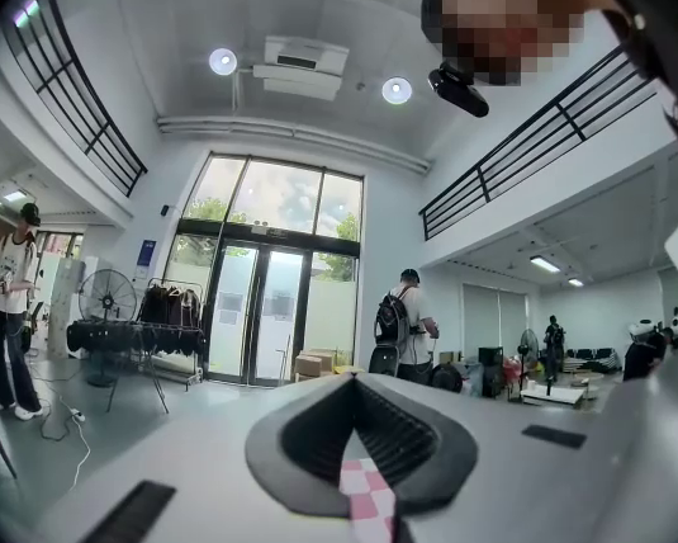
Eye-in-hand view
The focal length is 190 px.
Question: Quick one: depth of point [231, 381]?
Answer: about 2.66 m

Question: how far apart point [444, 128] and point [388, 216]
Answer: about 2.20 m

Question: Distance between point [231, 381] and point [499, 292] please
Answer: about 6.41 m

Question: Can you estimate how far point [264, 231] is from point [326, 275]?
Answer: about 1.39 m

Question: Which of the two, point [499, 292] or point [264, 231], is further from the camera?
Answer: point [499, 292]

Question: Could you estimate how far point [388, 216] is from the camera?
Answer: about 3.79 m

